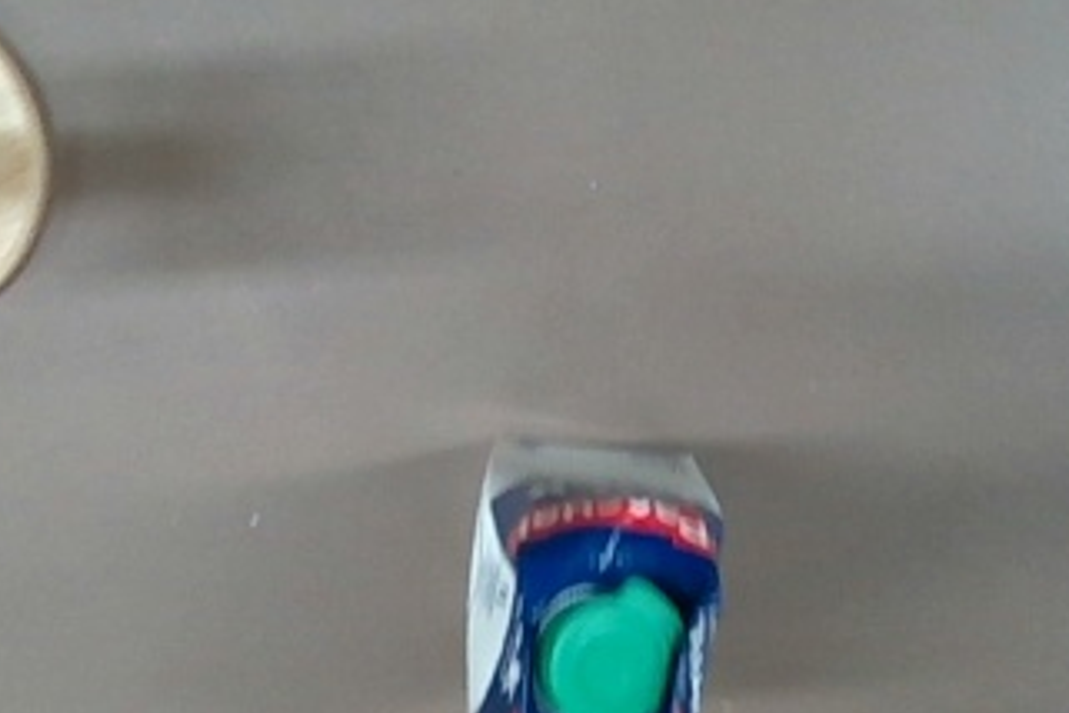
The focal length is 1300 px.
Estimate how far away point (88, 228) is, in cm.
47.3
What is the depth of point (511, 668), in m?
0.31
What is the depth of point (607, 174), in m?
0.47
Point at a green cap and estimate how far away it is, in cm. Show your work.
Pixel: (611, 644)
Edge pixels: (541, 658), (671, 658)
Size in the image = 671 - 541 = 130 px
True size ≈ 3.1 cm
Depth = focal length · true size / size in the image = 1300 · 3.1 / 130 = 31.0 cm
